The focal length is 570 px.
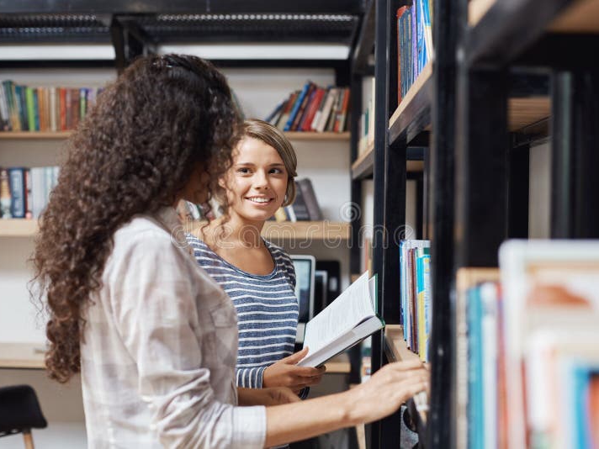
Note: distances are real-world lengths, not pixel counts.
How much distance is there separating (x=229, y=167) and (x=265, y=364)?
0.66 metres

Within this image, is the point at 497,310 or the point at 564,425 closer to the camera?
the point at 564,425

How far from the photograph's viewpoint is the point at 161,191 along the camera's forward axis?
894mm

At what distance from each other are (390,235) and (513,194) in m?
0.30

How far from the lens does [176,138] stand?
88 centimetres

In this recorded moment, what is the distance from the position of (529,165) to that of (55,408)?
285 cm

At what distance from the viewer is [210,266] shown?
1.52 metres

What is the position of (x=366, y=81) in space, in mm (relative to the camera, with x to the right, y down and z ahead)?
(347, -739, 2966)

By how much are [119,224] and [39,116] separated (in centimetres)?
225

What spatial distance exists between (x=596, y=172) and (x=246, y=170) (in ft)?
4.16

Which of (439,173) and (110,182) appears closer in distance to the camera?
(439,173)

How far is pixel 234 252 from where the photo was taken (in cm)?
161

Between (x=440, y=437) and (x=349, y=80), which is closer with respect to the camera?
(x=440, y=437)

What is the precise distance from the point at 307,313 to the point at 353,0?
54.9 inches

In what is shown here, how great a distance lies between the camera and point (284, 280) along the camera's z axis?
1640mm

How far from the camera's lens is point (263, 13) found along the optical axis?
2267mm

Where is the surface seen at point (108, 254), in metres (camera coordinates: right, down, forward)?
(-0.28, 0.04, 0.84)

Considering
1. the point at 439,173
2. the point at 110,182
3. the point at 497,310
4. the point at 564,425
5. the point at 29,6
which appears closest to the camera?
the point at 564,425

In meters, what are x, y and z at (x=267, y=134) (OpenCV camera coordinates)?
(-0.10, -0.27, 1.70)

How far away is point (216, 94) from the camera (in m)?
0.95

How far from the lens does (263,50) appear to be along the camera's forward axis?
117 inches

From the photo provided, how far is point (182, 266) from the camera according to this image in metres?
0.84

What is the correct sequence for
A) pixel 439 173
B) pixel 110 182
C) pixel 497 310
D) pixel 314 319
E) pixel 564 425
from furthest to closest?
pixel 314 319
pixel 110 182
pixel 439 173
pixel 497 310
pixel 564 425
